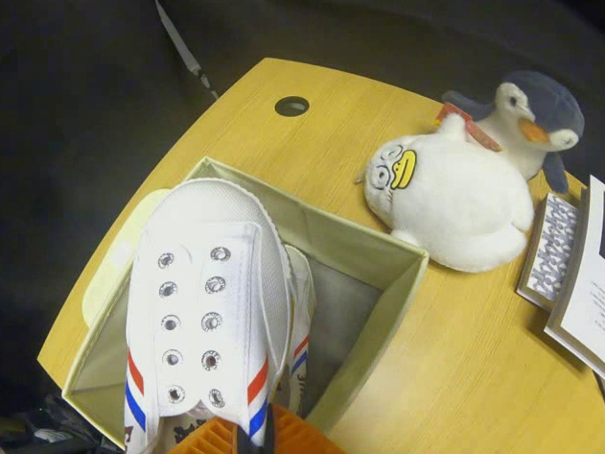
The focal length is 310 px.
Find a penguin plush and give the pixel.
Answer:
[530, 123]

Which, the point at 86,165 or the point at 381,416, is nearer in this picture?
the point at 381,416

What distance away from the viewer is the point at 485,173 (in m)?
0.271

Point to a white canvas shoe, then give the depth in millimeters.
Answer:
(206,310), 116 millimeters

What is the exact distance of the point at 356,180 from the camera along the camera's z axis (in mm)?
435

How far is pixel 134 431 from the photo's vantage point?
9.0 cm

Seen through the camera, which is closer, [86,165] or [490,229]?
[490,229]

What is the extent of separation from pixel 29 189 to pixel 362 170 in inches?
27.91

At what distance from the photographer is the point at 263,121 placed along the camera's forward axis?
1.715 feet

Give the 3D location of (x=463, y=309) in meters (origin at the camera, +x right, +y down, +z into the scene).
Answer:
(0.199, 0.102, 0.334)

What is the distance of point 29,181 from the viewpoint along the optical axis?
518 millimetres

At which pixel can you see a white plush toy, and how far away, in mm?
(458,204), 274 mm

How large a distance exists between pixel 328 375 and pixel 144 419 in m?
0.258

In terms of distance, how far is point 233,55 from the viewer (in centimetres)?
64.6

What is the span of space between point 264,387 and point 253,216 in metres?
0.082

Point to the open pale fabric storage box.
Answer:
(377, 329)

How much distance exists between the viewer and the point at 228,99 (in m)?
0.573

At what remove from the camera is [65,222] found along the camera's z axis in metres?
0.650

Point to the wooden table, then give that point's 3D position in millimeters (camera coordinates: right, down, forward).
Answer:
(477, 406), at (224, 224, 274)

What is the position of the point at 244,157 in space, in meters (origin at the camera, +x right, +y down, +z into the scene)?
(-0.087, -0.128, 0.485)

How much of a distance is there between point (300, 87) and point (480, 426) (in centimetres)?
68.0

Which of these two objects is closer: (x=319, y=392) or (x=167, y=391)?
(x=167, y=391)
